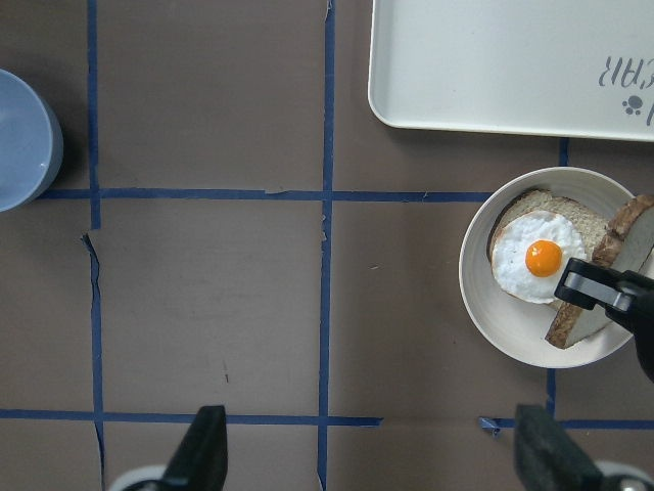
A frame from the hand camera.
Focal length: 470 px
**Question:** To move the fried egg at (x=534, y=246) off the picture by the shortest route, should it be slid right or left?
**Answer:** right

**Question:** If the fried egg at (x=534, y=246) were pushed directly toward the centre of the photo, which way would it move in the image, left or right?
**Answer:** left

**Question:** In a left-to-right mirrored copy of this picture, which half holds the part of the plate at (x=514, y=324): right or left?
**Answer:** left

